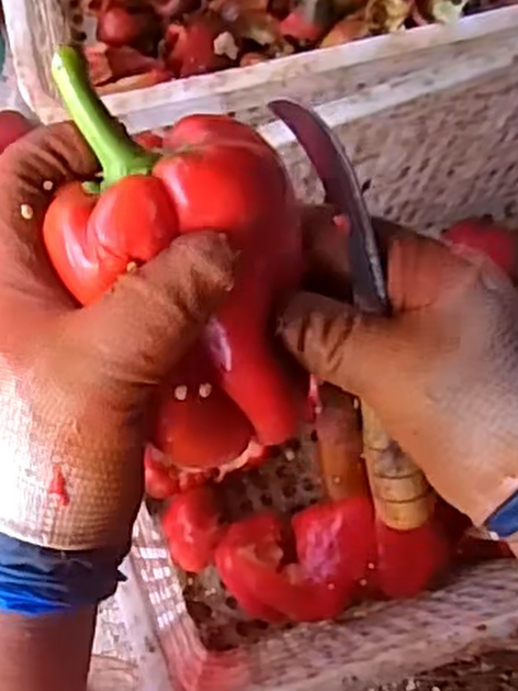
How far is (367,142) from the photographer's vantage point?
2.028 feet

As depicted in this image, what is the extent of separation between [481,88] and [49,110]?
0.292 meters

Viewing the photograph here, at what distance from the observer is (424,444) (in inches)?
11.90

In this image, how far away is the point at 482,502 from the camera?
301mm

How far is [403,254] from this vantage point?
1.031 ft

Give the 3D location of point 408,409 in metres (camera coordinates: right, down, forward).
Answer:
(0.051, 0.023, 0.300)

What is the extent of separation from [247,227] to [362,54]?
36.3 cm

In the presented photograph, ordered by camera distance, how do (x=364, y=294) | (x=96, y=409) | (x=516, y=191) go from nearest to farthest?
(x=96, y=409), (x=364, y=294), (x=516, y=191)

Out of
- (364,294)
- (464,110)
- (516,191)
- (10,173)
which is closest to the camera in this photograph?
(10,173)

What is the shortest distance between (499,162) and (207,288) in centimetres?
57.2

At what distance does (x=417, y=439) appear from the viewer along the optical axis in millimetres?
303

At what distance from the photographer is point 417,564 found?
697 millimetres

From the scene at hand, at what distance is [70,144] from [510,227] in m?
0.636

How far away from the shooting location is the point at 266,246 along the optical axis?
0.956ft

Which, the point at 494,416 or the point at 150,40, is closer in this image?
the point at 494,416

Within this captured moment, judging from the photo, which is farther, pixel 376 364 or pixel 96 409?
pixel 376 364

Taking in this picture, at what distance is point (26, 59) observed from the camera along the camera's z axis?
1.905 feet

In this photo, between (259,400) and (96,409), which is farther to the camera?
(259,400)

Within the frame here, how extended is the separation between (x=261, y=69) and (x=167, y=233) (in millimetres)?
362

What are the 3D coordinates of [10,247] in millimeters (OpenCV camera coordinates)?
(-83, -32, 279)

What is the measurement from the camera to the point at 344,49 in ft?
1.942

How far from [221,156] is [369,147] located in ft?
1.262

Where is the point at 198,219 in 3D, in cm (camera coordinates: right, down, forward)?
(-1.9, -3.9, 26.5)
